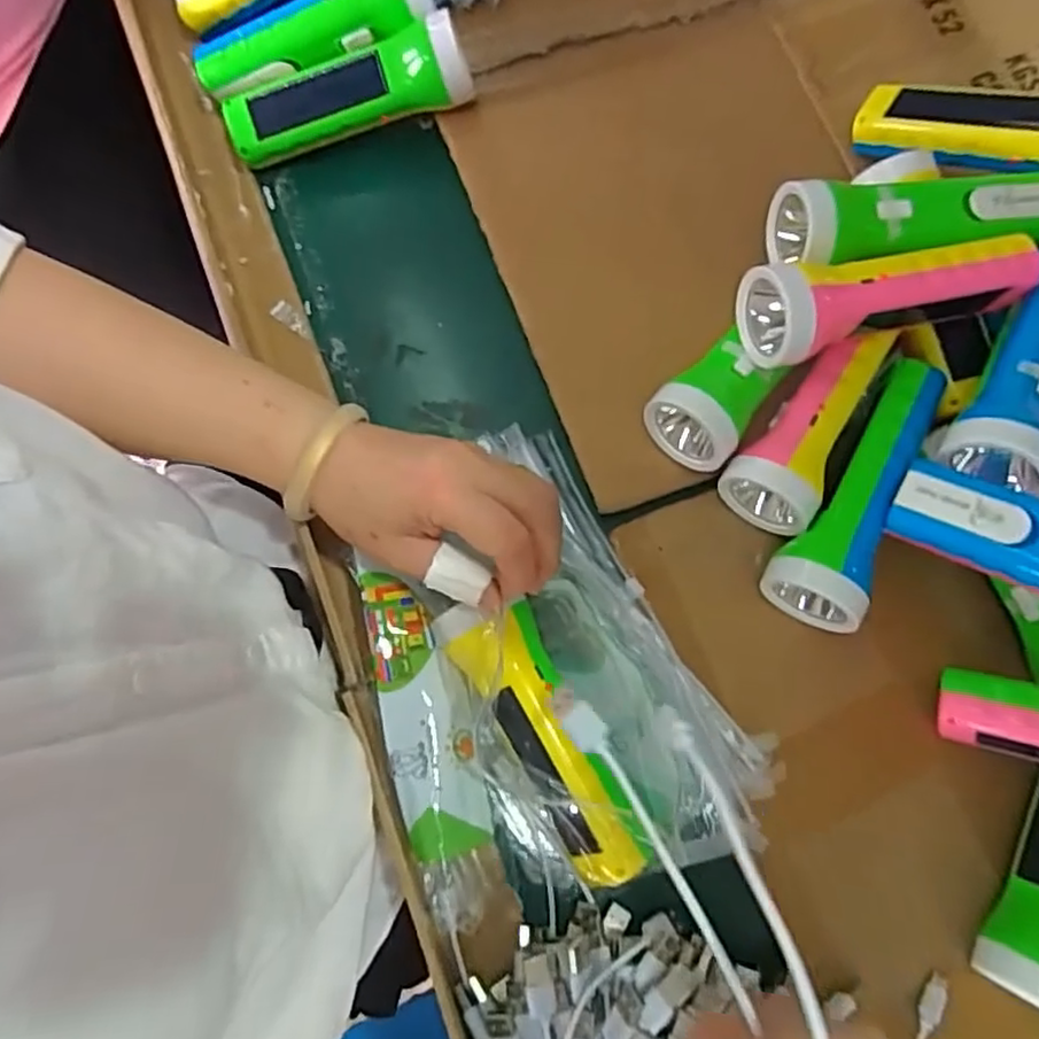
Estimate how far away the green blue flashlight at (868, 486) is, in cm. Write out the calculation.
Edge pixels: (931, 365), (801, 623)
True size: about 16.3 cm
Size in the image = sqrt((931 - 801)^2 + (623 - 365)^2) = 289 px
Focal length: about 720 px
Distance from the camera = focal length * true size / size in the image = 720 * 16.3 / 289 = 40.6 cm
